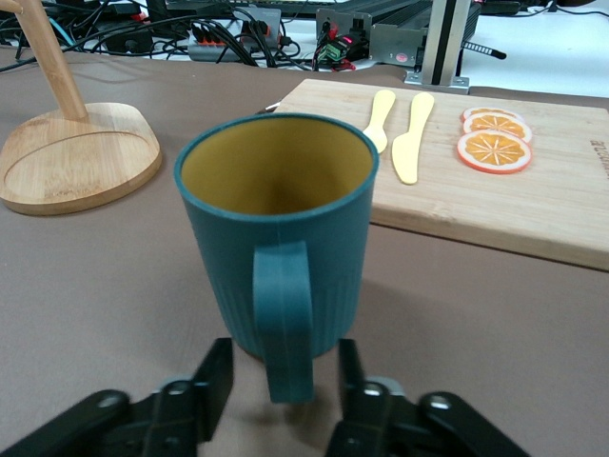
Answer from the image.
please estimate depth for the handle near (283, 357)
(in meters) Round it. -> Approximately 0.12 m.
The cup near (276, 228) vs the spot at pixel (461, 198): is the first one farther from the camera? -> No.
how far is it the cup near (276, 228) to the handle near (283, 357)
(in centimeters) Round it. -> Approximately 4 cm.
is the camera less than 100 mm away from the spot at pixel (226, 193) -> No.
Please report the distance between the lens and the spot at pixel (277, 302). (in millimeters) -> Approximately 113 mm.
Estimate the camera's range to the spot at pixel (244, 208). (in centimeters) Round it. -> Approximately 19 cm.
